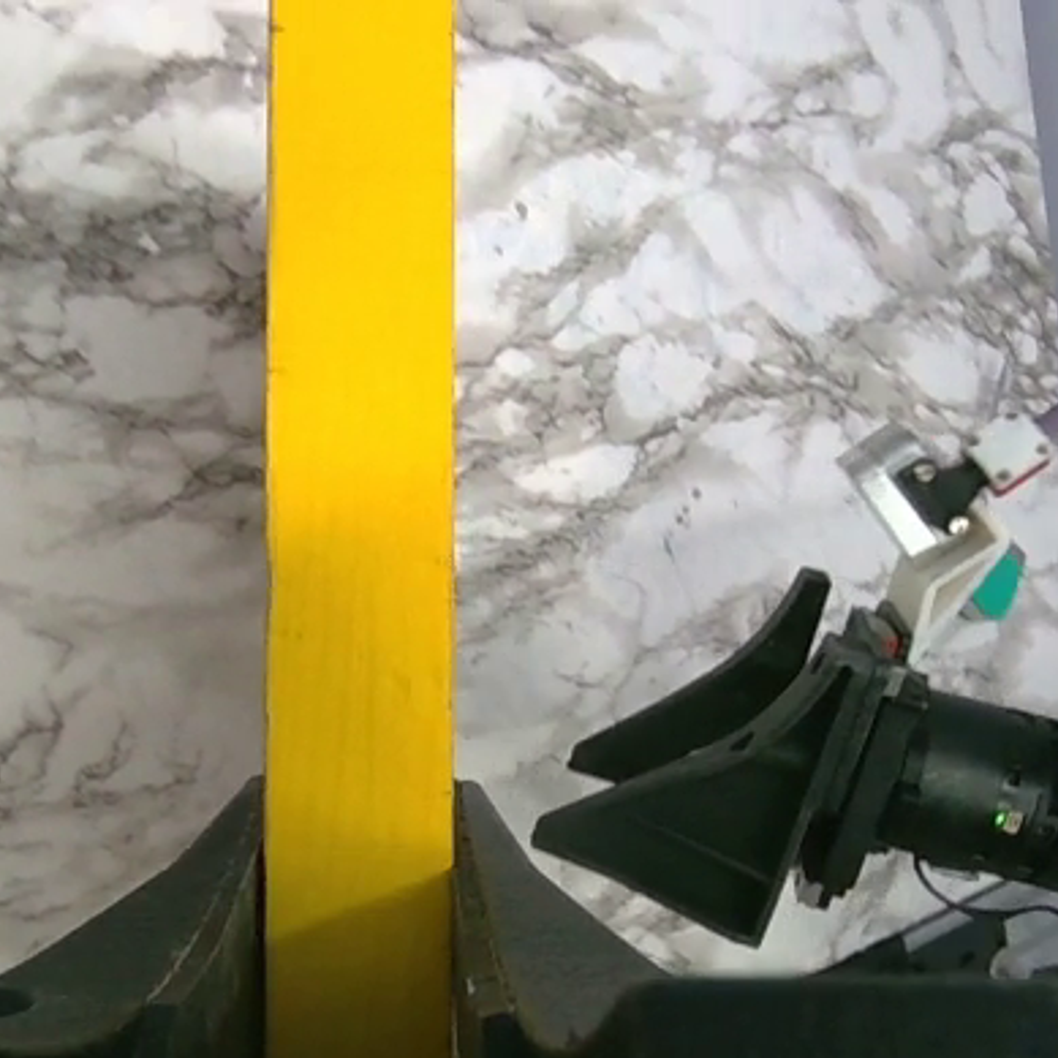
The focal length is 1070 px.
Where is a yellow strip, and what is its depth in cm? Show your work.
Pixel: (363, 210)
Opposite edges: (270, 652), (450, 652)
Span in pixels = 450 - 270 = 180 px
Physical span: about 1.9 cm
Depth = focal length * physical span / span in pixels = 1070 * 1.9 / 180 = 11.3 cm
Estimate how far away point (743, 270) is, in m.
0.578
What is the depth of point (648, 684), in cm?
53.6
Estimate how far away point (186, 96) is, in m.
0.420
